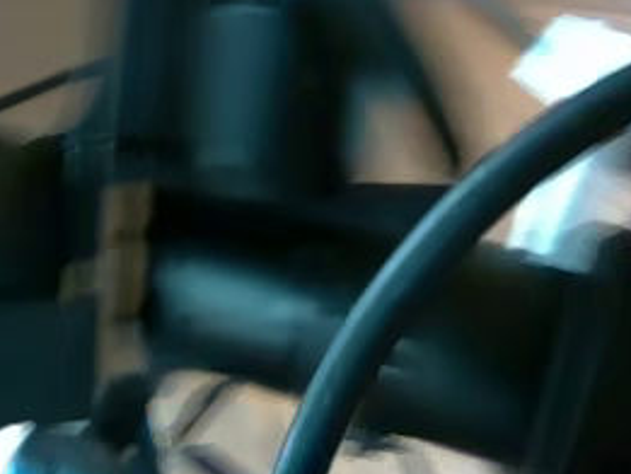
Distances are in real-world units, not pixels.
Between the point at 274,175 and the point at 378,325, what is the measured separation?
9.2 centimetres

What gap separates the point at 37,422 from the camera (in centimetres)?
18.1

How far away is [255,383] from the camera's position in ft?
0.654

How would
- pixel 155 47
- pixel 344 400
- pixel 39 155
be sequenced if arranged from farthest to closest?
pixel 39 155, pixel 155 47, pixel 344 400

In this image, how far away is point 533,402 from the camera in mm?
178

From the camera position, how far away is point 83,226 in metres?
0.182

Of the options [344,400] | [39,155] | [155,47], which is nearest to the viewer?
[344,400]

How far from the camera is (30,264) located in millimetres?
173

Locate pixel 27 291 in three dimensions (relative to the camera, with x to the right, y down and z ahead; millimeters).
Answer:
(-63, 12, 168)

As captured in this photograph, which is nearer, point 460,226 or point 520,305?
point 460,226

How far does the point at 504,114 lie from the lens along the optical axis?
497 millimetres

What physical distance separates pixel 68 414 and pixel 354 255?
78mm

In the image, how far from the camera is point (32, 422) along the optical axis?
181mm

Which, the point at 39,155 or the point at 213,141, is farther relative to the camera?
the point at 39,155

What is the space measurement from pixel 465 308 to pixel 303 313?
3.8 cm

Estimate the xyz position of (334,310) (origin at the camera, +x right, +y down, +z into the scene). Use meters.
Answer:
(0.004, 0.018, 0.188)

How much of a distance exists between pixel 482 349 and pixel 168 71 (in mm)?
94

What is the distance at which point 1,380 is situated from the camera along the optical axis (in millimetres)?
175

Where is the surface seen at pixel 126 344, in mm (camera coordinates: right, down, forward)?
(-46, 26, 189)

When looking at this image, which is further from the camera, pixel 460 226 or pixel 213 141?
pixel 213 141

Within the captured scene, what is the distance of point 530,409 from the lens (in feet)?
0.586

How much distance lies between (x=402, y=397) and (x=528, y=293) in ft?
0.125
